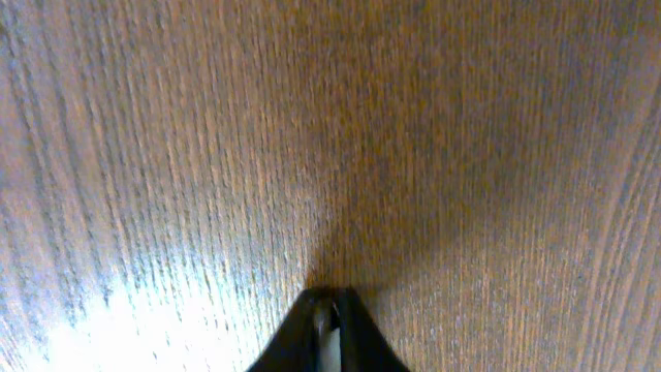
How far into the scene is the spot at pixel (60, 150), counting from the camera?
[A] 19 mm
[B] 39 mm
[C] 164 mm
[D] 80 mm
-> D
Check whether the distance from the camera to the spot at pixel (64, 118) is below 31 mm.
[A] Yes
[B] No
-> B
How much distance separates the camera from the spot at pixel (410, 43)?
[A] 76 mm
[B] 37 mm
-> A
